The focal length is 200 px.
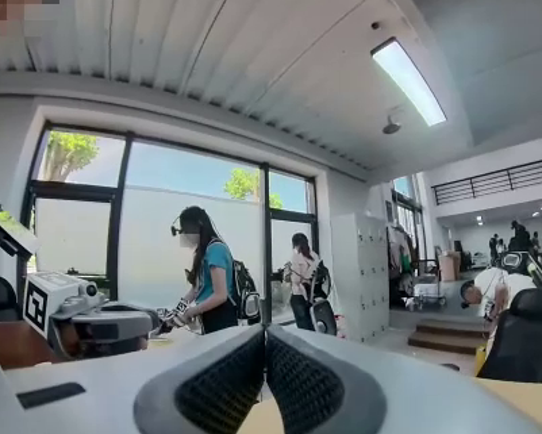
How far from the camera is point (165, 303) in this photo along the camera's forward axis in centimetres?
171.9

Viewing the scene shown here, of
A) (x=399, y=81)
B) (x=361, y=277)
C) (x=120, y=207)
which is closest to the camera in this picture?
(x=399, y=81)

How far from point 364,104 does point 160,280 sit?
2.627 metres

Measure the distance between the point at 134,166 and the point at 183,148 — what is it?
1.738 feet

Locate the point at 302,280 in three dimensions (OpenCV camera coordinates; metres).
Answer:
(0.313, 0.638, 1.985)

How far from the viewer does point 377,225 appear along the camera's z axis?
99.30 inches

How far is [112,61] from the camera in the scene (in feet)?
3.887

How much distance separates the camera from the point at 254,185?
7.949ft

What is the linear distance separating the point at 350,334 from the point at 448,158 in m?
2.613

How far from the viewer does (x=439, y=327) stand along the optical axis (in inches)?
77.56

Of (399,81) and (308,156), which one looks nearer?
(399,81)

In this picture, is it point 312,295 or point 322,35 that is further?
point 312,295

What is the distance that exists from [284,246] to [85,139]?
2.468 meters

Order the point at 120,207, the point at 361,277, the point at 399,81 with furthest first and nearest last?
1. the point at 361,277
2. the point at 120,207
3. the point at 399,81

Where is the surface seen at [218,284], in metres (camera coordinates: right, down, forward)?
(-0.303, 0.389, 1.119)

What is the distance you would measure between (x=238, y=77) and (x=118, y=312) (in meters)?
1.880

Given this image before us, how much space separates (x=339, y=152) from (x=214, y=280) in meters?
2.427

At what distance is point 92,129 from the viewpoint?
1.525 meters

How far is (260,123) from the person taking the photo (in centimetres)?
212.6

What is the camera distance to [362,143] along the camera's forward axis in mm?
2501

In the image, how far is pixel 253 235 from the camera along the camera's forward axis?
2327 millimetres

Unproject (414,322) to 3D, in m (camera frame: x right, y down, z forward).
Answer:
(2.010, 1.462, 2.323)
